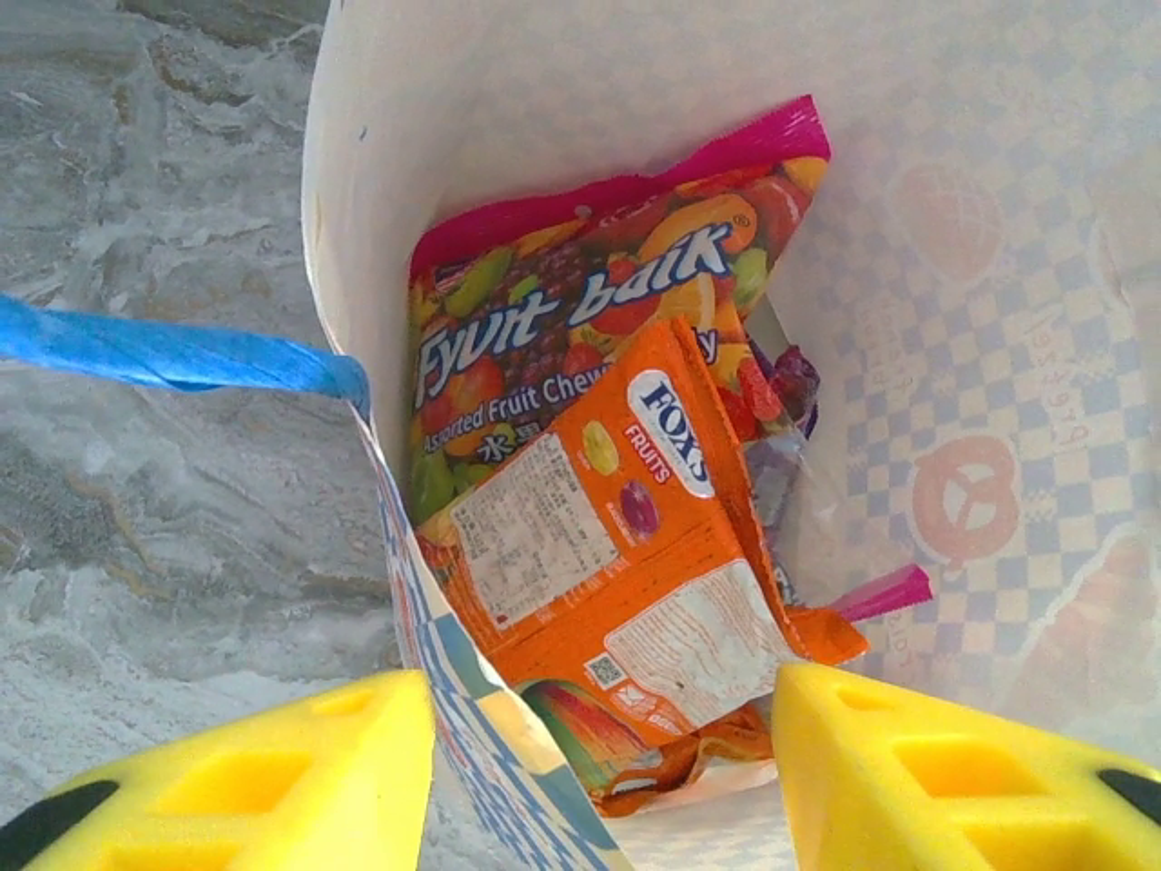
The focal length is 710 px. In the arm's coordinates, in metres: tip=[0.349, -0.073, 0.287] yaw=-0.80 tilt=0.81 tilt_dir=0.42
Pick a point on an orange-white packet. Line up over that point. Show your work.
Orange-white packet: at (617, 545)
Going straight down, the gripper lands at: (404, 670)
Gap right in the image ≈ 0.050 m
Gap up in the image ≈ 0.040 m
Image right, in the arm's axes = (cos(yaw), sin(yaw)) = (cos(-0.80), sin(-0.80)) = (0.697, -0.717)
Image up, in the arm's axes = (-sin(yaw), cos(yaw)) = (0.717, 0.697)
Move = gap right * image right + gap up * image up = 0.050 * (0.697, -0.717) + 0.040 * (0.717, 0.697) = (0.064, -0.008) m
New position = tip + move = (0.349, -0.073) + (0.064, -0.008) = (0.413, -0.081) m
Distance to move = sqrt(0.064^2 + (-0.008)^2) = 0.064 m
Lined up before moving (within 0.02 m)? 0.064 >= 0.02, so no
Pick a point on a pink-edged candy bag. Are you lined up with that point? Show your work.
Pink-edged candy bag: at (545, 291)
Going straight down, the gripper lands at: (404, 670)
Gap right in the image ≈ 0.034 m
Gap up in the image ≈ 0.147 m
Image right, in the arm's axes = (cos(yaw), sin(yaw)) = (cos(-0.80), sin(-0.80)) = (0.697, -0.717)
Image up, in the arm's axes = (-sin(yaw), cos(yaw)) = (0.717, 0.697)
Move = gap right * image right + gap up * image up = 0.034 * (0.697, -0.717) + 0.147 * (0.717, 0.697) = (0.129, 0.078) m
New position = tip + move = (0.349, -0.073) + (0.129, 0.078) = (0.478, 0.005) m
Distance to move = sqrt(0.129^2 + 0.078^2) = 0.151 m
Lined up (within 0.02 m)? 0.151 >= 0.02, so no
